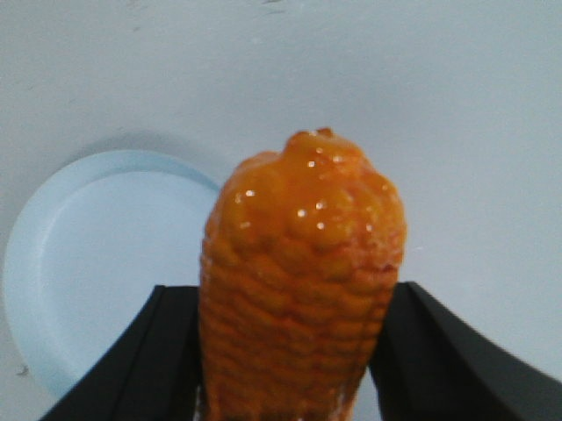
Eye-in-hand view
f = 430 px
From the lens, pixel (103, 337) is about 0.295 meters away.
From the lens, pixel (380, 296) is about 0.091 meters away.
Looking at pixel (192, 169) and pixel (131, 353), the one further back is pixel (192, 169).
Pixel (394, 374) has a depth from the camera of 0.090 meters.
